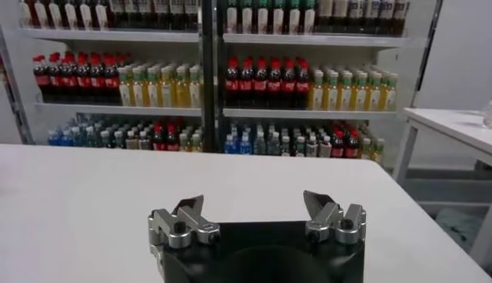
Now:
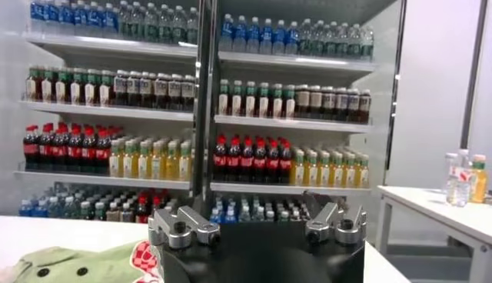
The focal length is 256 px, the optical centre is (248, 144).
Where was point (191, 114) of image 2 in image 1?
[197, 35]
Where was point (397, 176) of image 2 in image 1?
[429, 96]
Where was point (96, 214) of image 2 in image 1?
[116, 142]
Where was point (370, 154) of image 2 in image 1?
[400, 72]
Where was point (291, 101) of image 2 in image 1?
[311, 11]
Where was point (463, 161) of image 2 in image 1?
out of view
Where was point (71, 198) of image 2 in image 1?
[91, 127]
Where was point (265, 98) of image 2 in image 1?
[280, 10]
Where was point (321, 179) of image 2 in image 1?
[341, 102]
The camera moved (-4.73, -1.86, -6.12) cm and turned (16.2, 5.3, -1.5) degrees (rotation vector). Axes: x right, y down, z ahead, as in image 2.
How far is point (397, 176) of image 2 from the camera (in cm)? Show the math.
Same point in image 1: (429, 96)
Lens distortion: small
Corrected for the turn = (429, 96) rotated by (-16.2, -5.3, 1.5) degrees = (394, 174)
Disparity in x = 394 - 397 = -3 px, too small to triangulate
Estimated depth: about 201.6 cm
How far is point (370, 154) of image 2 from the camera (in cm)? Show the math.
Same point in image 1: (400, 72)
Lens distortion: small
Corrected for the turn = (400, 72) rotated by (-16.2, -5.3, 1.5) degrees = (366, 151)
Disparity in x = 366 - 370 = -4 px, too small to triangulate
Estimated depth: about 140.8 cm
